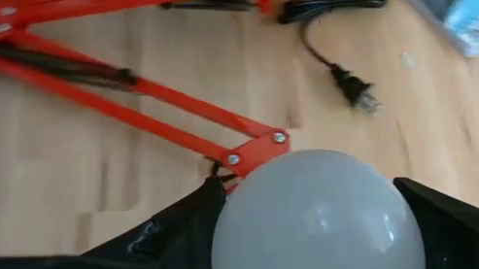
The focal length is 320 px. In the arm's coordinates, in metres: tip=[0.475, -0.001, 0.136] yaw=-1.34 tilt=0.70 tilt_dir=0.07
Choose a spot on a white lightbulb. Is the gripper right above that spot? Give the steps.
White lightbulb: pixel (315, 238)
Spot straight below the gripper: (312, 191)
Error right in the picture ≈ -0.006 m
Error up in the picture ≈ -0.016 m
Picture right, in the arm's axes = (cos(yaw), sin(yaw)) = (cos(-1.34), sin(-1.34)) = (0.229, -0.973)
Picture up, in the arm's axes = (-sin(yaw), cos(yaw)) = (0.973, 0.229)
Move = error right × picture right + error up × picture up = -0.006 × (0.229, -0.973) + (-0.016) × (0.973, 0.229) = (-0.017, 0.002) m
Goal = tip + move = (0.475, -0.001) + (-0.017, 0.002) = (0.458, 0.001) m
Distance to move = √((-0.017)² + 0.002²) = 0.017 m
Lined up (within 0.02 m)? 0.017 < 0.02, so yes
